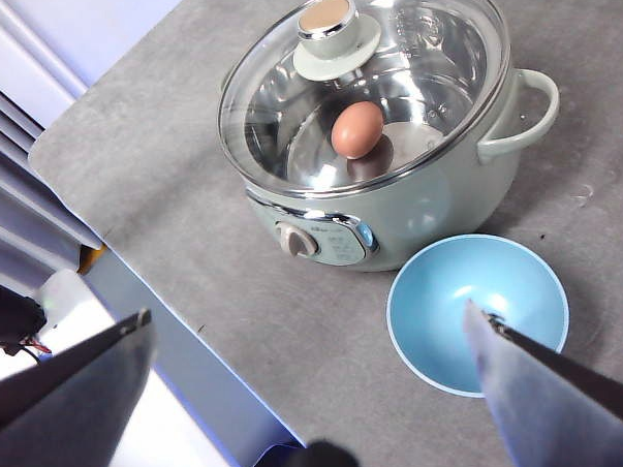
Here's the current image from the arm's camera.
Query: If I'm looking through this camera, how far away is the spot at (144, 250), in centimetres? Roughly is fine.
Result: 56
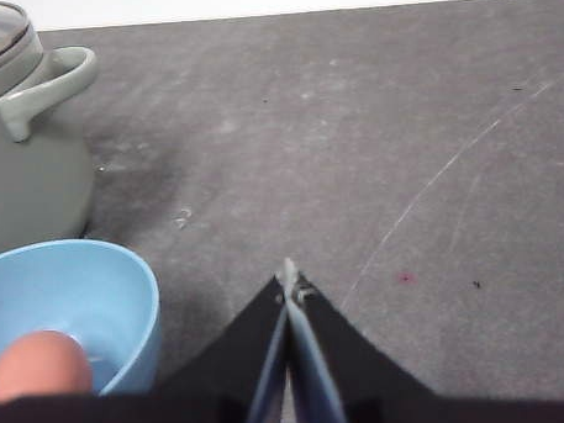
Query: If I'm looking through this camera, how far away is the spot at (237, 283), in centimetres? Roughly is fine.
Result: 33
